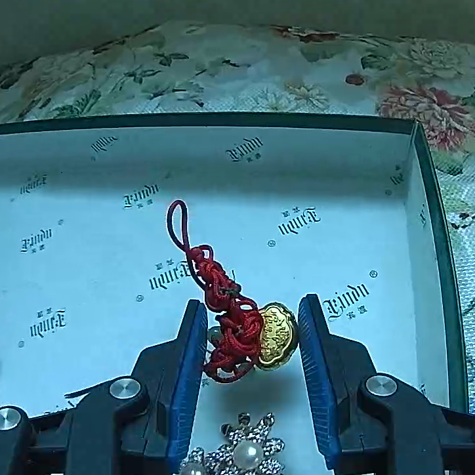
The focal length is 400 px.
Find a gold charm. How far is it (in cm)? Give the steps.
Position in the image: (279, 324)
Endpoints: (277, 367), (278, 302)
Size in pixels = √((278 - 277)² + (367 - 302)²) = 65 px
Physical size ≈ 2.1 cm
Distance = focal length · physical size / size in pixels = 400 · 2.1 / 65 = 12.9 cm
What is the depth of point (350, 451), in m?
0.06
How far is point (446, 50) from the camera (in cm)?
29.4
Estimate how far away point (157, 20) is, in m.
0.38
